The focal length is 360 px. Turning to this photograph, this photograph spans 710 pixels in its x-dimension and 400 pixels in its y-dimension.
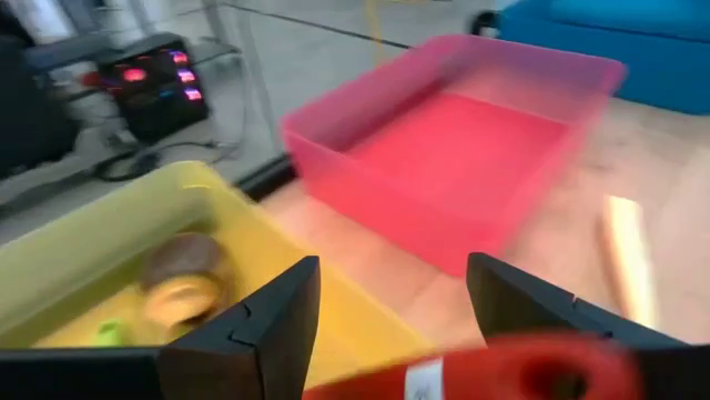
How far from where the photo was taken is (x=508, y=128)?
368mm

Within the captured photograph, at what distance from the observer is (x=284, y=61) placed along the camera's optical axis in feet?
9.311

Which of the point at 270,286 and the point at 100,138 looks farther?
the point at 100,138

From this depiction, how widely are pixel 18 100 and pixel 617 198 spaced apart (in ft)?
6.972

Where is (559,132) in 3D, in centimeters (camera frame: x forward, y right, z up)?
(35.5, 20.1, 7.1)

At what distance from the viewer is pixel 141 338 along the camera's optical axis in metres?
0.219

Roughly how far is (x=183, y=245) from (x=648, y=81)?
46.5 centimetres

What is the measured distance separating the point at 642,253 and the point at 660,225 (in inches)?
1.99

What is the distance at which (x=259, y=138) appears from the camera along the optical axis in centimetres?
197.8

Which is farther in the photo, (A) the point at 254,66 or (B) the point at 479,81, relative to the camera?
(A) the point at 254,66

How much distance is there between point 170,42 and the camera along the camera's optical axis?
191.8 centimetres

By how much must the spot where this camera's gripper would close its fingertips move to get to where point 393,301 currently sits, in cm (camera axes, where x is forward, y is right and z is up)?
(11.9, 1.2, -4.3)

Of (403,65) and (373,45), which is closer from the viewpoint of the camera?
(403,65)

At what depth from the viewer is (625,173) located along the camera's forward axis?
0.305 meters

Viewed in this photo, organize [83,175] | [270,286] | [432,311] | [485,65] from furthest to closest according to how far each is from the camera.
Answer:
1. [83,175]
2. [485,65]
3. [432,311]
4. [270,286]

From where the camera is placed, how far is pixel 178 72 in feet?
6.578

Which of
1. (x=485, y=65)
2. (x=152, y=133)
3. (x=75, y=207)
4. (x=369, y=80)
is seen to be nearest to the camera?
(x=369, y=80)

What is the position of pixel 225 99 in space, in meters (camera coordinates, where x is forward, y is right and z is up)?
(2.396, -0.884, 0.698)

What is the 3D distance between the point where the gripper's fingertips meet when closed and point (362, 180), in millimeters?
130

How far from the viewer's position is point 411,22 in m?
3.345

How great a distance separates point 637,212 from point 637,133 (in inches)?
4.81

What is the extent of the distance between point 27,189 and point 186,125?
817mm

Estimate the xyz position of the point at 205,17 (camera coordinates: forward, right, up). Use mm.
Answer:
(3202, -1367, 1675)

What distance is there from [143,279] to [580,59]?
0.403 metres

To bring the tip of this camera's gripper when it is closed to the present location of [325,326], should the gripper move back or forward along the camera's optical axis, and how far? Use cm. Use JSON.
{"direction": "forward", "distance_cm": 11.0}

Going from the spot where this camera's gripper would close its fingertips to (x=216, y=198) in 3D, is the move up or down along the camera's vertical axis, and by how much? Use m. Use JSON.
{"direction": "up", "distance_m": 0.023}

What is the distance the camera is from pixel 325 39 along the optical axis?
10.390ft
